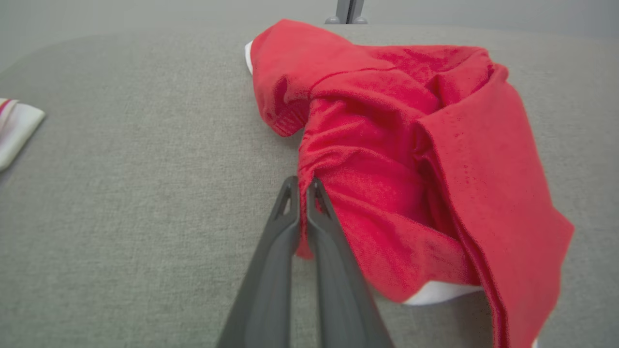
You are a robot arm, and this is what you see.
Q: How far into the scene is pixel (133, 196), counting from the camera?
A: about 15.5 centimeters
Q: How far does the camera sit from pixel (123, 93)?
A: about 21.4 centimeters
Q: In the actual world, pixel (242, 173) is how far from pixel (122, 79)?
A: about 17.8 centimeters
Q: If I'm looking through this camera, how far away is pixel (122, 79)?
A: about 22.7 centimeters
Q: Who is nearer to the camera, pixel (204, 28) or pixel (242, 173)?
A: pixel (242, 173)
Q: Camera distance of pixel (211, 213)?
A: about 14.9 centimeters
